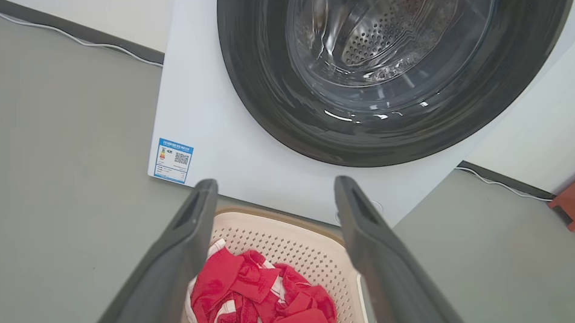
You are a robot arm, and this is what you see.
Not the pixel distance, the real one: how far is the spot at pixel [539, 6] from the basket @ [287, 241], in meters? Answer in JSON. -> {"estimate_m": 0.537}
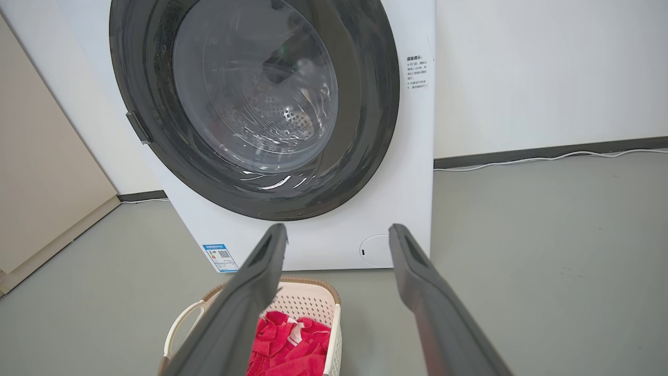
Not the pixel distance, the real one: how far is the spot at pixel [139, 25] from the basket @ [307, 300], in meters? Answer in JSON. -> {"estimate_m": 0.573}
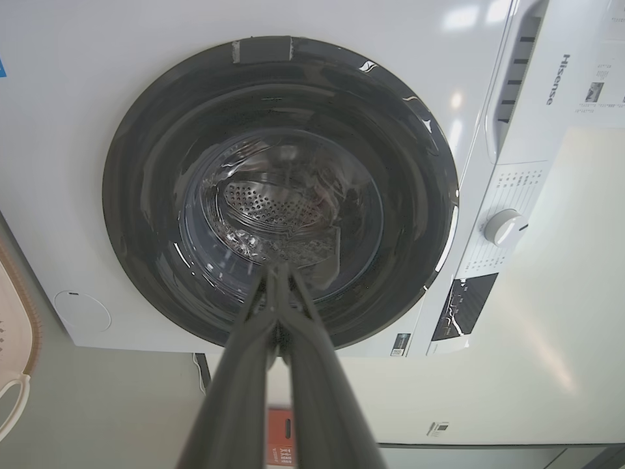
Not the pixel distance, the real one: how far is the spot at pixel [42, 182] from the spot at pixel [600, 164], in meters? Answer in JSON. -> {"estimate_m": 1.472}
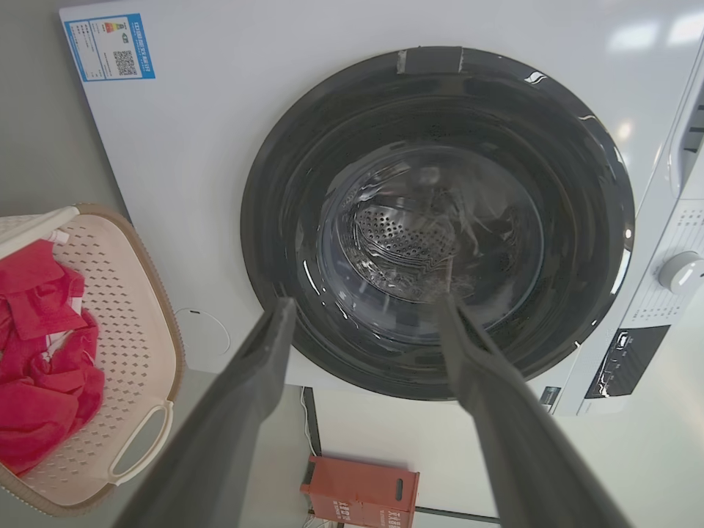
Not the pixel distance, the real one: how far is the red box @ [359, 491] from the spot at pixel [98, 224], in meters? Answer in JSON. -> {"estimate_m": 1.819}
